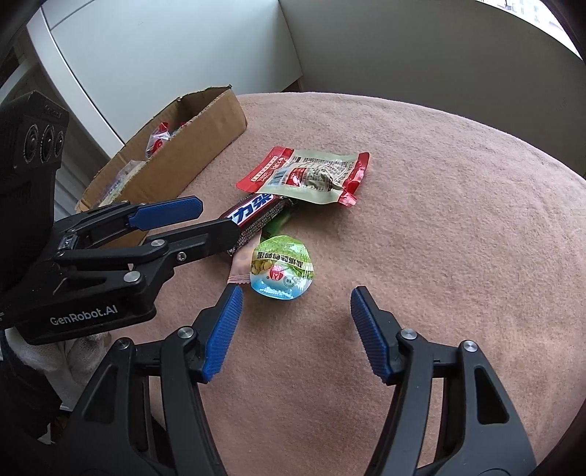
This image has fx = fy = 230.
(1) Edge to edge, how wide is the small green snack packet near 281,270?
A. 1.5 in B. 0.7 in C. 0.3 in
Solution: A.
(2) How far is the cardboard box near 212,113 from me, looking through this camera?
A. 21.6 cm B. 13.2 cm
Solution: A.
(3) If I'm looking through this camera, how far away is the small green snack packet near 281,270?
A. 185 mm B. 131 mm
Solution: B.
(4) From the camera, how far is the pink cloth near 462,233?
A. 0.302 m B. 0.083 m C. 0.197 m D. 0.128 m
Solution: D.
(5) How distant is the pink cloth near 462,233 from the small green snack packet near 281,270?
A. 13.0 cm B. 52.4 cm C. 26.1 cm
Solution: A.
